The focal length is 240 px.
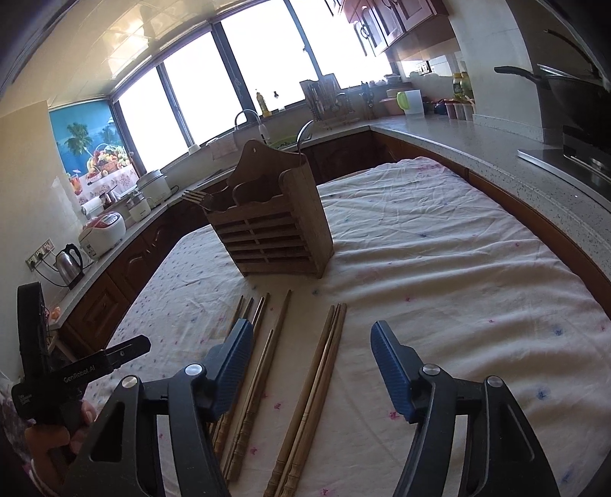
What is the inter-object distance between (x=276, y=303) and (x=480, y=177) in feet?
1.396

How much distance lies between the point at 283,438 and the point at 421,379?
0.141 m

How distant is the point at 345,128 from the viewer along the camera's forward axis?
1250 millimetres

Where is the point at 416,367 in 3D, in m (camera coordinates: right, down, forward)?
(0.040, 0.039, 0.076)

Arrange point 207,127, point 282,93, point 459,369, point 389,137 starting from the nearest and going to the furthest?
point 459,369 < point 389,137 < point 282,93 < point 207,127

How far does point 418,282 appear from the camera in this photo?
0.233 metres

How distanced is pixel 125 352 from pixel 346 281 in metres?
0.250

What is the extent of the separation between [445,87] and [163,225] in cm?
197.8

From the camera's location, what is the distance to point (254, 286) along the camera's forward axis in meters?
0.332

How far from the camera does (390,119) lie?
112.4 centimetres

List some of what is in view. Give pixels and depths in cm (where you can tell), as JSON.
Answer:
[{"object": "chopsticks", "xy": [305, 390], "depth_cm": 17.9}, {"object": "bright windows", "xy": [214, 87]}, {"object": "fork", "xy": [196, 198], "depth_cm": 29.4}]

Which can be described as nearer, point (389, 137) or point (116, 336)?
point (116, 336)

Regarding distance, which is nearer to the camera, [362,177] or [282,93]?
[362,177]

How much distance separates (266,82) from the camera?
1520 millimetres

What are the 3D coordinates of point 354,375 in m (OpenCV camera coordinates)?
(0.036, 0.094, 0.178)

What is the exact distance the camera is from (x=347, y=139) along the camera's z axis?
46.03 inches

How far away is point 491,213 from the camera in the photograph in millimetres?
272

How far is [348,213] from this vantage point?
416 mm
